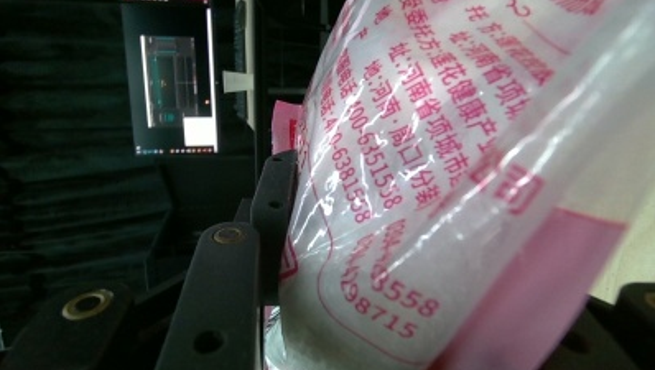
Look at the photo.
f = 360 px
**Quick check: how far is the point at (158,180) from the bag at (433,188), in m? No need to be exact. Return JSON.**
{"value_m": 2.3}

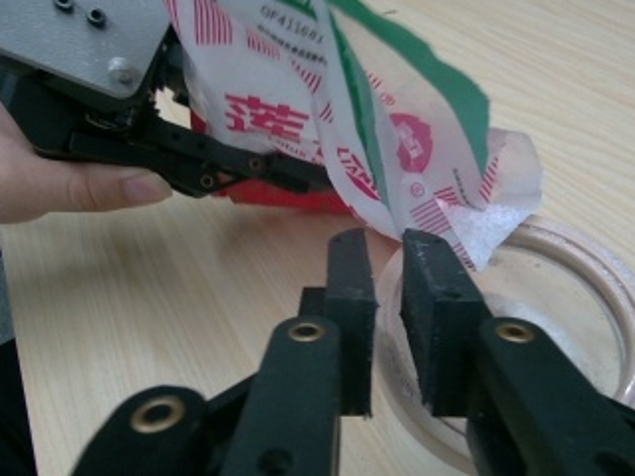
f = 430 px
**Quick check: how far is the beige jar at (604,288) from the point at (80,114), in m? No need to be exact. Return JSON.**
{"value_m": 0.2}

